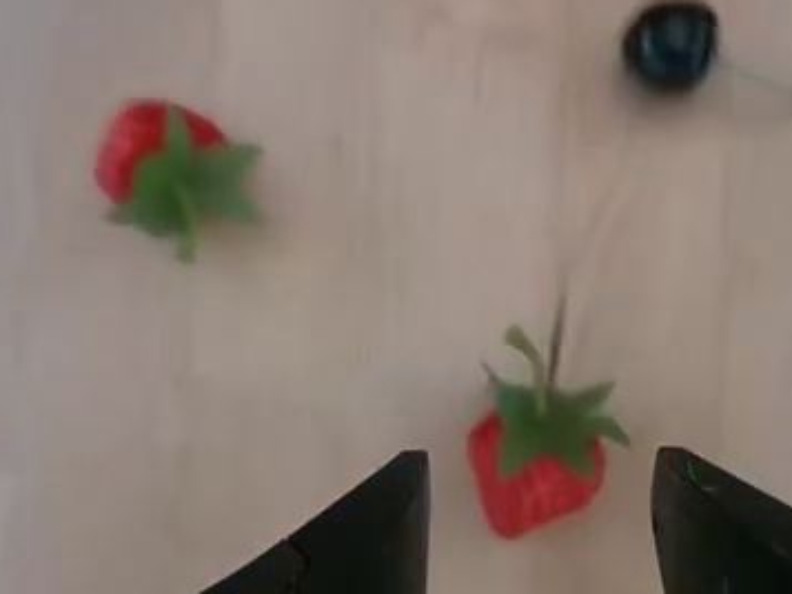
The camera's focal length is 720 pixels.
the red berry at (549, 490) along-axis offset from the jaw tips	4.3 centimetres
the red strawberry at (174, 169) distance along gripper axis	8.0 centimetres
lateral correction for the red strawberry at (174, 169)	7.9 centimetres left
in-plane offset from the tool axis to the red berry at (549, 490)	1.0 centimetres right; 2.5 centimetres down
